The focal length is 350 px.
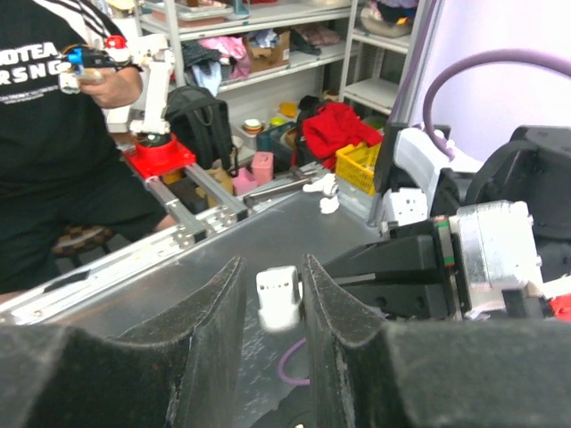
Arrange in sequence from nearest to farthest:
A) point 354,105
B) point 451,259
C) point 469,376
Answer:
point 469,376 < point 451,259 < point 354,105

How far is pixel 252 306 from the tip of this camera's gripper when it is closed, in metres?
0.542

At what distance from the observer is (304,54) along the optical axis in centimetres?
250.9

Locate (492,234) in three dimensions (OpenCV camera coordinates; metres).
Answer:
(0.095, 0.008, 0.162)

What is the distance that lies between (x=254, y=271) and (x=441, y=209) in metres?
0.473

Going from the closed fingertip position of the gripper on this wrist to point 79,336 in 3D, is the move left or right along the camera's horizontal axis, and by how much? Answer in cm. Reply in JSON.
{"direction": "left", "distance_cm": 1.7}

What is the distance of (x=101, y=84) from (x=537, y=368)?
95.6cm

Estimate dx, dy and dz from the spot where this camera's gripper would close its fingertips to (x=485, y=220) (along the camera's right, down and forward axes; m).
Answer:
(0.100, -0.017, 0.016)

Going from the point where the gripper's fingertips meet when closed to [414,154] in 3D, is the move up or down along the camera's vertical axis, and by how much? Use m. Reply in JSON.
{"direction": "up", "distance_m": 0.100}

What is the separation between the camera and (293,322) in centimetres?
13.8

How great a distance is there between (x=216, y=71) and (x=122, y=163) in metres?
1.071

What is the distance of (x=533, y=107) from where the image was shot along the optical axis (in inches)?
20.34

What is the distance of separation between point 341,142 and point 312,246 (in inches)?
57.95

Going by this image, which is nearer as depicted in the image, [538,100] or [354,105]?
[538,100]

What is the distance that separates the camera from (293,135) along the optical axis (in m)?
2.313

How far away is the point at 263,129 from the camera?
2557 millimetres

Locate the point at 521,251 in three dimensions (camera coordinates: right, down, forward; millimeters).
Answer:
(104, 15, 154)

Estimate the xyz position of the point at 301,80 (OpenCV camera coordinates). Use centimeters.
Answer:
(10.9, -116.0, 297.8)

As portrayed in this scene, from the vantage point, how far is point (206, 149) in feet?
5.849

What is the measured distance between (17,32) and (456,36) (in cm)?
89.1

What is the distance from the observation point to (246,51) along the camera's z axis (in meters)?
2.045

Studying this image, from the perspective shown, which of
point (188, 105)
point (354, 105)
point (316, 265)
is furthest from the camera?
point (354, 105)

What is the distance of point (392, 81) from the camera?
2695mm

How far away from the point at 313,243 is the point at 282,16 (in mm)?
1829

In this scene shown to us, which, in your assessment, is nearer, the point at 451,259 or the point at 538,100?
the point at 451,259

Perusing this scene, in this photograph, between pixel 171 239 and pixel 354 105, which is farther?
pixel 354 105

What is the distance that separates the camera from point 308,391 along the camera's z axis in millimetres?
543
